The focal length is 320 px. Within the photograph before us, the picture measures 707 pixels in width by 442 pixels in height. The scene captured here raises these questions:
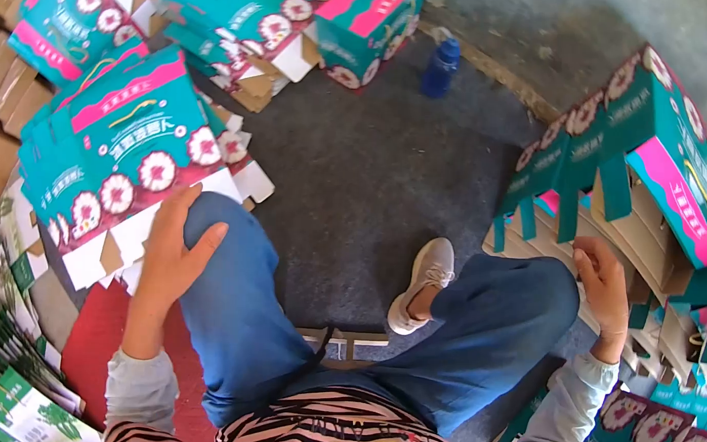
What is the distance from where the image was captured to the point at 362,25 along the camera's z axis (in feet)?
1.944

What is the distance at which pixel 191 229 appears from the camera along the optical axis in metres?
0.317

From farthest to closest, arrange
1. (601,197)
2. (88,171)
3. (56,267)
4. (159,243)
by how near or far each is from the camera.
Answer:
(56,267) > (88,171) > (601,197) > (159,243)

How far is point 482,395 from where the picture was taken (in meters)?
0.371

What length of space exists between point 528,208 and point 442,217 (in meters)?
0.239

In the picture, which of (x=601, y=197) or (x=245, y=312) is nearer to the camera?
(x=245, y=312)

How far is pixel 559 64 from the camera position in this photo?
27.31 inches

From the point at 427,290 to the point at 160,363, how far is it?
21.47 inches

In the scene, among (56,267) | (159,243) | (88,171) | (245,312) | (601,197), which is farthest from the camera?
(56,267)

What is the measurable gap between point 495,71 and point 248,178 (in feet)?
2.689

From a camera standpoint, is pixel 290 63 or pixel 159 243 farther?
pixel 290 63

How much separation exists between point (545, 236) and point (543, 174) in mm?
146

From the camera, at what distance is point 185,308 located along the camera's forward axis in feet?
1.118

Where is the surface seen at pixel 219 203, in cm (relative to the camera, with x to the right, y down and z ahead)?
(-16.0, -2.0, 35.4)

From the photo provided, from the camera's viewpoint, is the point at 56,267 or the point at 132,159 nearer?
the point at 132,159

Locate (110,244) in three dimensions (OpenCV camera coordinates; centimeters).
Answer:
(-54.7, 6.2, 55.9)

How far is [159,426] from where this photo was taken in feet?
0.835

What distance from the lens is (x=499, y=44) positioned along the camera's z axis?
30.90 inches

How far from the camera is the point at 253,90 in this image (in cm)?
76.9

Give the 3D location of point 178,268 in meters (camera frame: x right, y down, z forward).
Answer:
(-0.178, 0.051, 0.286)

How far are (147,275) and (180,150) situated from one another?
0.443m

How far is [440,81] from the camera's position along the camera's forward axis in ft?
2.561

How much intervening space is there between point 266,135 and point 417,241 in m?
0.494
